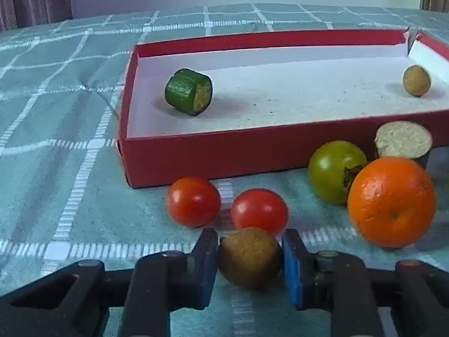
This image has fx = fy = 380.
Q1. With x increasing toward the image's left edge, which of the tan ball-shaped fruit at (417,80) or the small brown round fruit at (249,258) has the larger x? Answer in JSON.
A1. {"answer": "the small brown round fruit"}

Q2. Drawing a vertical divider line midway between the small brown round fruit at (249,258) and the tan ball-shaped fruit at (417,80), which side of it is the small brown round fruit at (249,258) on, left or right? Answer in JSON.
A2. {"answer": "left"}

Q3. If a horizontal line sweeps up the photo from its bottom edge, which would it touch first, the small brown round fruit at (249,258) or the cucumber chunk at (188,91)? Answer in JSON.
A3. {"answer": "the small brown round fruit"}

Q4. Sorting objects by depth in ascending order, with depth measured from the camera, which comes last, the cucumber chunk at (188,91) or the small brown round fruit at (249,258)? Answer in JSON.
A4. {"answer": "the cucumber chunk"}

